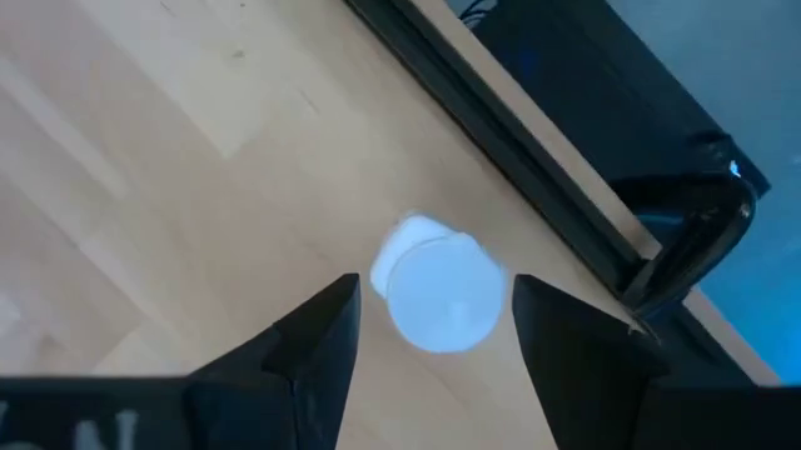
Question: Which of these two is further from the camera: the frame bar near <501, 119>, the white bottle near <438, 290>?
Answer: frame bar

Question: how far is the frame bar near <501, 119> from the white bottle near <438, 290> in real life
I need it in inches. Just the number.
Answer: 3.8

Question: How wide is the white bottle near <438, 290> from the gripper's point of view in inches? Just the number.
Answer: 2.0

